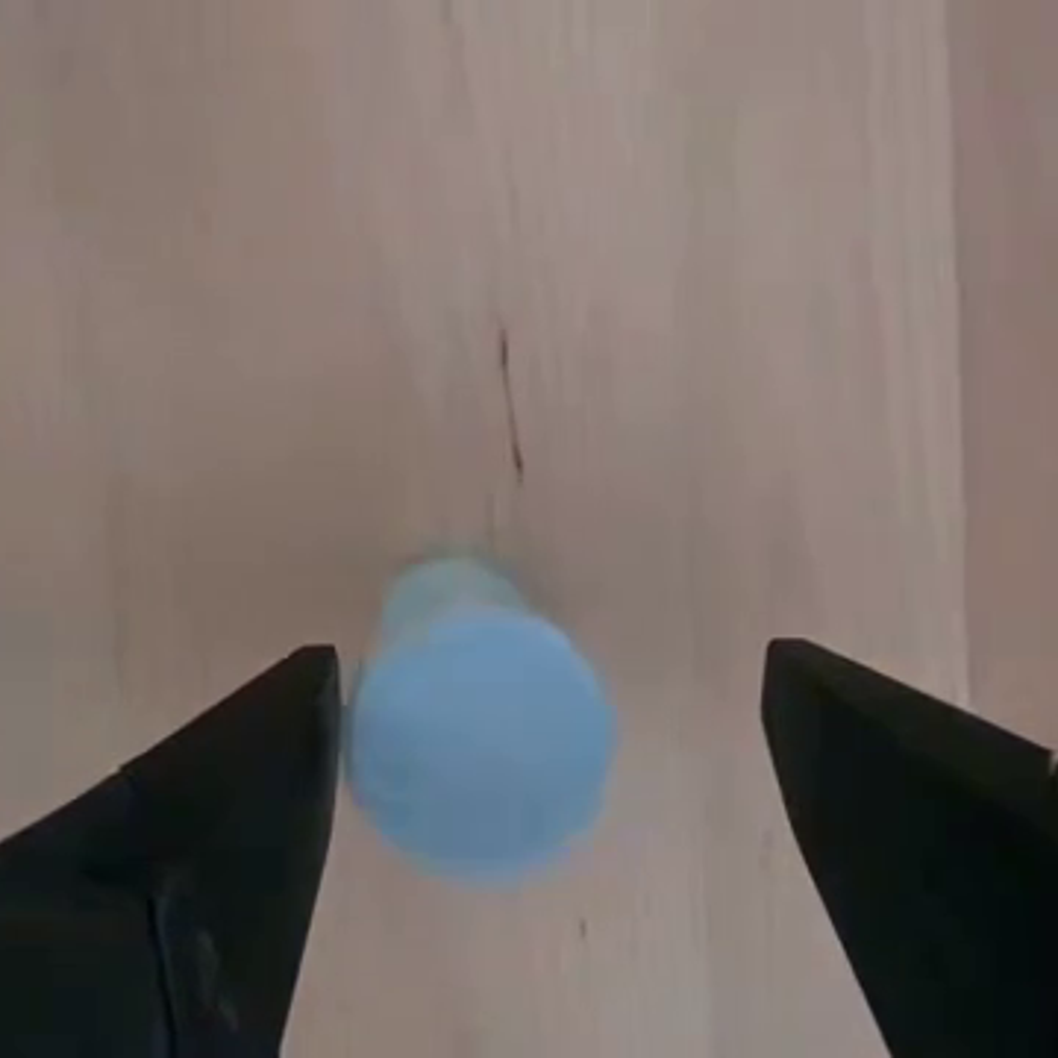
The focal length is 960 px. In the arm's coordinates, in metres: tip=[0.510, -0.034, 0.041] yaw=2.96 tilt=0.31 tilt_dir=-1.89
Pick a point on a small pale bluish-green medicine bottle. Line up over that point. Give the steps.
Small pale bluish-green medicine bottle: at (477, 745)
Going straight down, the gripper lands at: (571, 690)
Error right in the image: about -0.011 m
Error up in the image: about -0.002 m
Image right, in the arm's axes = (cos(yaw), sin(yaw)) = (cos(2.96), sin(2.96)) = (-0.984, 0.181)
Image up, in the arm's axes = (-sin(yaw), cos(yaw)) = (-0.181, -0.984)
Move = error right * image right + error up * image up = -0.011 * (-0.984, 0.181) + (-0.002) * (-0.181, -0.984) = (0.011, 0.000) m
Target = tip + move = (0.510, -0.034) + (0.011, 0.000) = (0.521, -0.034) m
Length of the move = sqrt(0.011^2 + 0.000^2) = 0.011 m
Already lined up (within 0.02 m)? 0.011 < 0.02, so yes
